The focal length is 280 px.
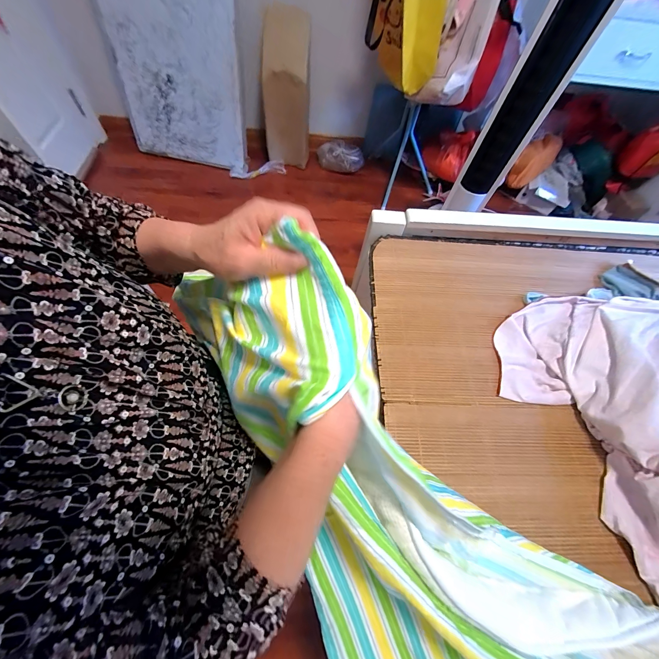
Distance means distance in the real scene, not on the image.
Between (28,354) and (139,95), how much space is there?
175.9 centimetres

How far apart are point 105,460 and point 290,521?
0.14 meters

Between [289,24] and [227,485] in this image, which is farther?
[289,24]

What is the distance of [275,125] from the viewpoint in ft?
4.87

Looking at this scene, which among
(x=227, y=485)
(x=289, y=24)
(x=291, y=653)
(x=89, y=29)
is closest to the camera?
(x=227, y=485)

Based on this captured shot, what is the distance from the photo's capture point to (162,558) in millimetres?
222

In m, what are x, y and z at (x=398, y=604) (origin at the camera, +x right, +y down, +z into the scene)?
(0.105, 0.419, 0.433)

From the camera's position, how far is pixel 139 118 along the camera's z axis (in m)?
1.45

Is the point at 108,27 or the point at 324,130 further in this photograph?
the point at 324,130

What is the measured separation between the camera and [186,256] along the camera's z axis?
278mm

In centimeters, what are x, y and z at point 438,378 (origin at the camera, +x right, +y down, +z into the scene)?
(25.5, 11.5, 66.6)

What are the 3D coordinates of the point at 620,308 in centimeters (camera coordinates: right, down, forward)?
(72.3, -5.1, 70.6)

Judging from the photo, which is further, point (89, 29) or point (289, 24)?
point (89, 29)

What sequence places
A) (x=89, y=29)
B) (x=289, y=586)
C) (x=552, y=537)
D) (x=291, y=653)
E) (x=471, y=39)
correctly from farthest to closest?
(x=89, y=29)
(x=471, y=39)
(x=291, y=653)
(x=552, y=537)
(x=289, y=586)

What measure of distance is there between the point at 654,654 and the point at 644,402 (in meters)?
0.39

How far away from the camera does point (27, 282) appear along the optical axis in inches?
7.30

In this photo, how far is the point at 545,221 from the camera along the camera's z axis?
839 mm

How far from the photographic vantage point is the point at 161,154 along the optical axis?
1.61 meters

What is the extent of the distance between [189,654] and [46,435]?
171 mm

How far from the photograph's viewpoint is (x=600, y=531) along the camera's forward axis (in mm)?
553

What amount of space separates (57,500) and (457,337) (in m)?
0.74

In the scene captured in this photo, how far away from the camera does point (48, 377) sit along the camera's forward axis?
196 millimetres

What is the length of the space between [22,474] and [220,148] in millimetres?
1742
